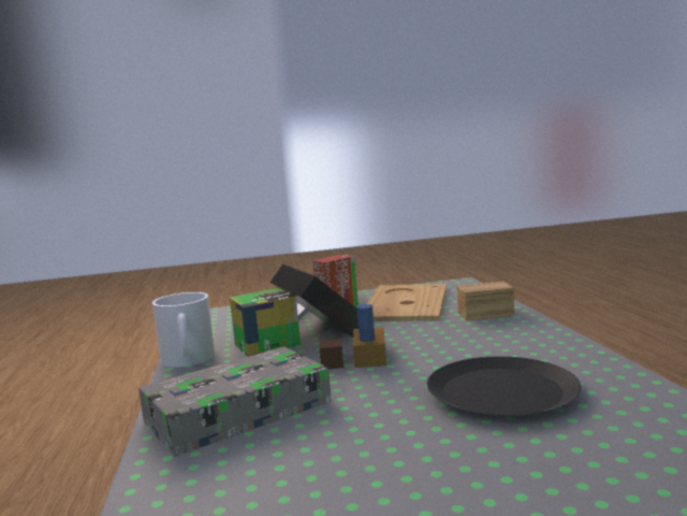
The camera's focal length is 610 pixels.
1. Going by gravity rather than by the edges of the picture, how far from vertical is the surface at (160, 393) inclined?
90 degrees
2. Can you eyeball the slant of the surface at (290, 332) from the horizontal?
90 degrees
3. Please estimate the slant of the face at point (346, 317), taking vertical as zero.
0 degrees
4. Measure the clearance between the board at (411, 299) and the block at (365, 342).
12cm
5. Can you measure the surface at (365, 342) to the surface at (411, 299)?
28cm
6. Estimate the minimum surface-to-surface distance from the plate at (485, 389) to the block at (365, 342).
8cm
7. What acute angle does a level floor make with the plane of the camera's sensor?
80 degrees
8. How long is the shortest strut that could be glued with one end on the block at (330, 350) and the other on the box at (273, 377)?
4cm
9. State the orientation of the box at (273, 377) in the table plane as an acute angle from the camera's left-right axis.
34 degrees
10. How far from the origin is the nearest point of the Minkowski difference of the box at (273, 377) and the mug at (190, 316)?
10cm
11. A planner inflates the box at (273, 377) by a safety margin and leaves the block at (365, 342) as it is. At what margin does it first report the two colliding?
7cm
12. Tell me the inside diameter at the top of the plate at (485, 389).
15cm
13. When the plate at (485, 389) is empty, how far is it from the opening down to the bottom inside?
1cm
